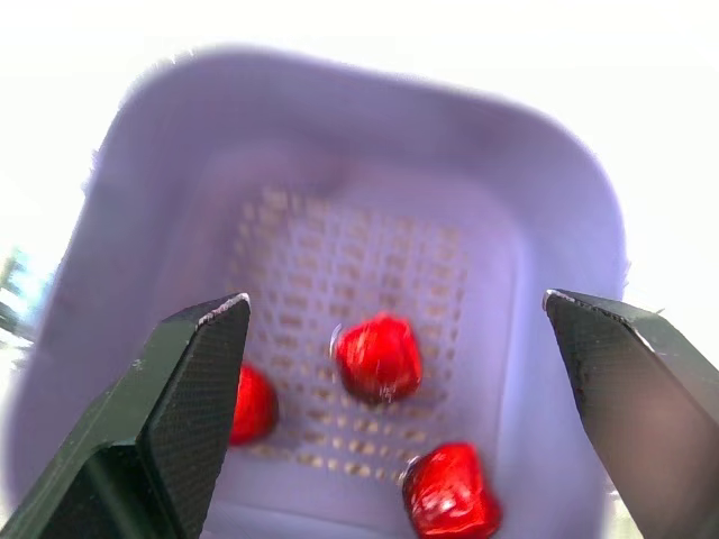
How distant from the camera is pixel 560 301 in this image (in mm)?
94

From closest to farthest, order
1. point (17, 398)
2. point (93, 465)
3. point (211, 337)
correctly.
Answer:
point (93, 465), point (211, 337), point (17, 398)

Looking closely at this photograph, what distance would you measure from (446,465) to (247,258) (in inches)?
4.23

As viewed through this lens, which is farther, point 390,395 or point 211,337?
point 390,395

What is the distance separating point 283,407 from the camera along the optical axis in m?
0.167

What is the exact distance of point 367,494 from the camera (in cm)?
16.3

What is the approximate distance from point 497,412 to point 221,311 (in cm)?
13.0

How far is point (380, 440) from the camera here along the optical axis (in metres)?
0.167

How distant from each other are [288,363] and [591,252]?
120 millimetres

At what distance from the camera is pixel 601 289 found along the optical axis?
149 millimetres

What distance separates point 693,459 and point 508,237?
130 mm

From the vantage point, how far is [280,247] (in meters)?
0.179

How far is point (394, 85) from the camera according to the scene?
0.161 m

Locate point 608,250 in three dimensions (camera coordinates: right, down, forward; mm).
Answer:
(86, -8, 151)

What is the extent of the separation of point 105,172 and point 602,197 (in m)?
0.172

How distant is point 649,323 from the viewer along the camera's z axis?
0.233ft

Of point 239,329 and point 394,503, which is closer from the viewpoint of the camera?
point 239,329

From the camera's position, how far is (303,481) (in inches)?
6.41

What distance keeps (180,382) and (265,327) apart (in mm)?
112

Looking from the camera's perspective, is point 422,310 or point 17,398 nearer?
point 17,398

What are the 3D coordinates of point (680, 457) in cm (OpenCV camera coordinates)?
(4.5, 2.6, 6.1)

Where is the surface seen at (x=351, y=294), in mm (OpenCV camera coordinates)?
(-4, 9, 178)

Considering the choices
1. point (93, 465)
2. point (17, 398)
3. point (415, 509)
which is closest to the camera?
point (93, 465)
